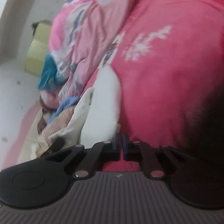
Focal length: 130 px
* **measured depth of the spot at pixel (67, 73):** 91.4 cm
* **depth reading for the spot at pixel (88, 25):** 57.6 cm
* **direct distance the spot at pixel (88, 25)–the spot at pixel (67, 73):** 43.2 cm
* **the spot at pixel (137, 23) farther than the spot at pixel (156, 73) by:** 15.0 cm
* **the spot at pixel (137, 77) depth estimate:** 18.5 cm
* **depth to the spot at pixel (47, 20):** 197.0 cm
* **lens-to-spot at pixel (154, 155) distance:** 7.5 cm
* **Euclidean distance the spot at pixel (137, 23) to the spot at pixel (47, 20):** 279.0 cm
